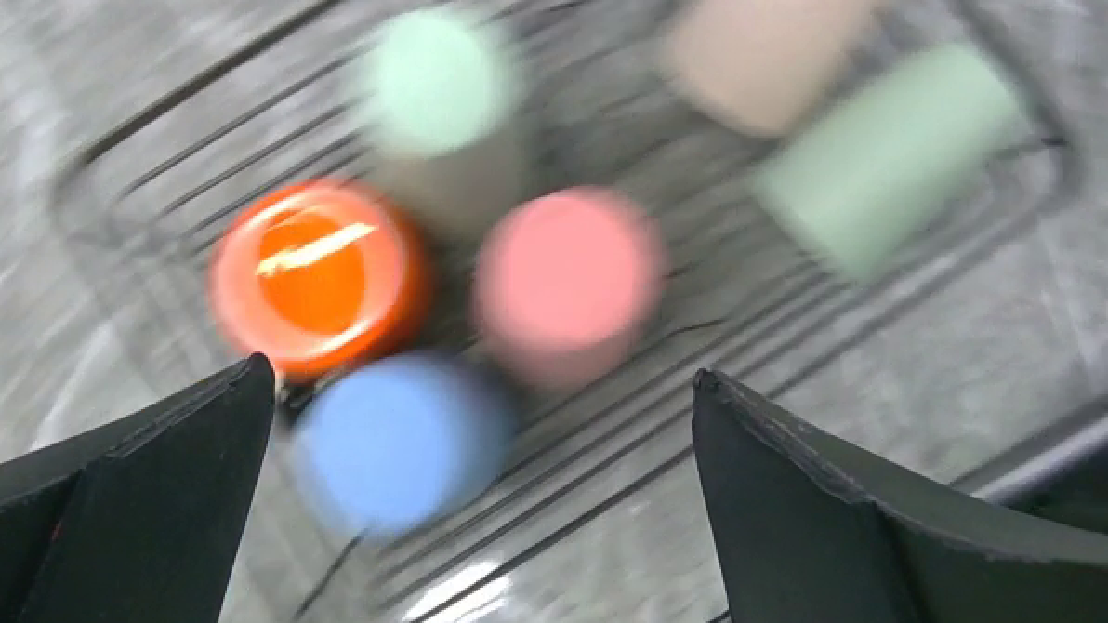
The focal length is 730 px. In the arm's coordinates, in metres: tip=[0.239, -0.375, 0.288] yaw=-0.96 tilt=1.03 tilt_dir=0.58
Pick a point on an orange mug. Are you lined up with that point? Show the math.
Orange mug: at (318, 278)
Where the gripper would land if lowered vertically: (479, 391)
Offset right in the picture ≈ -0.072 m
Offset up in the picture ≈ 0.048 m
Picture right, in the arm's axes = (cos(yaw), sin(yaw)) = (cos(-0.96), sin(-0.96)) = (0.574, -0.819)
Picture up, in the arm's axes = (-sin(yaw), cos(yaw)) = (0.819, 0.574)
Move = offset right × picture right + offset up × picture up = -0.072 × (0.574, -0.819) + 0.048 × (0.819, 0.574) = (-0.002, 0.087) m
Goal = tip + move = (0.239, -0.375) + (-0.002, 0.087) = (0.237, -0.288) m
Length of the move = √((-0.002)² + 0.087²) = 0.087 m
Lined up (within 0.02 m)? 0.087 ≥ 0.02, so no
